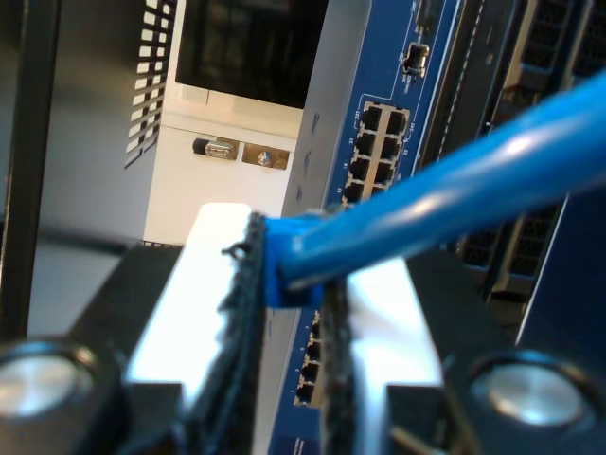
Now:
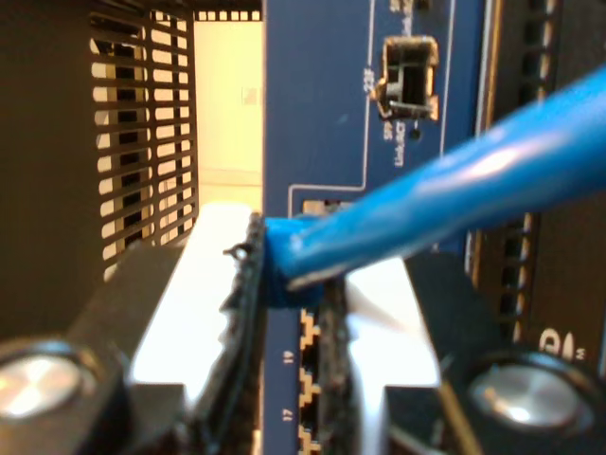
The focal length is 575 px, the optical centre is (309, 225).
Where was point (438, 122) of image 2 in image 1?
[423, 78]
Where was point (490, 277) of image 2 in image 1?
[433, 138]
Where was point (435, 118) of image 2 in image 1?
[422, 76]
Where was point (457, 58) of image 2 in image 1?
[434, 55]
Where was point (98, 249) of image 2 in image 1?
[127, 131]
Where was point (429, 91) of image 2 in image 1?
[422, 65]
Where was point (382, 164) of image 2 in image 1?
[399, 91]
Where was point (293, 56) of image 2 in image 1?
[374, 41]
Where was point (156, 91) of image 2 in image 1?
[160, 21]
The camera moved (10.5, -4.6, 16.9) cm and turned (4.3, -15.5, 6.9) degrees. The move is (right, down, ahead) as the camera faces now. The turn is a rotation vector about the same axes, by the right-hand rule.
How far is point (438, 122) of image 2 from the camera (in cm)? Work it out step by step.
Match in image 1: (423, 78)
Lens distortion: small
With the camera's turn undone = (423, 78) rotated by (-4.3, 15.5, -6.9) degrees = (576, 89)
Parallax in x = 576 − 438 = 138 px
Pixels from centre = 576 − 309 = 267 px
Depth = (focal length × move right − pixels from centre × move ahead) / parallax = (575 × 10.5 − 267 × 16.9) / 138 = (6037.5 − 4512.3) / 138 = 1525.2 / 138 = 11.1 cm
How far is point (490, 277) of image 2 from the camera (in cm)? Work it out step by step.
Match in image 1: (433, 138)
Lens distortion: small
With the camera's turn undone = (433, 138) rotated by (-4.3, 15.5, -6.9) degrees = (598, 150)
Parallax in y = 150 − 277 = -127 px
Pixels from centre = 150 − 225 = -75 px
Depth = (focal length × move down − pixels from centre × move ahead) / parallax = (575 × (-4.6) − (-75) × 16.9) / (-127) = (-2645 − (-1267.5)) / (-127) = -1377.5 / (-127) = 10.8 cm
